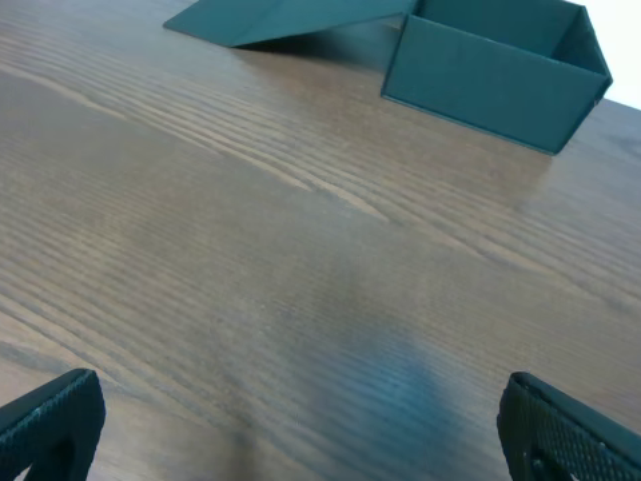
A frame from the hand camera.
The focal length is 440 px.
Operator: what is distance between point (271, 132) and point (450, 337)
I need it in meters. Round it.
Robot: 0.21 m
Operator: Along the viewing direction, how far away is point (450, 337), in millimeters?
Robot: 265 mm
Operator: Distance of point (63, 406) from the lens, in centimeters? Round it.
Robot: 8 cm
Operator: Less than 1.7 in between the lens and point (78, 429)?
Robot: No
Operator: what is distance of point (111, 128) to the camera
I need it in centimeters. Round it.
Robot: 33 cm
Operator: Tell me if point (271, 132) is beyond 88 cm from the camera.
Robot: No
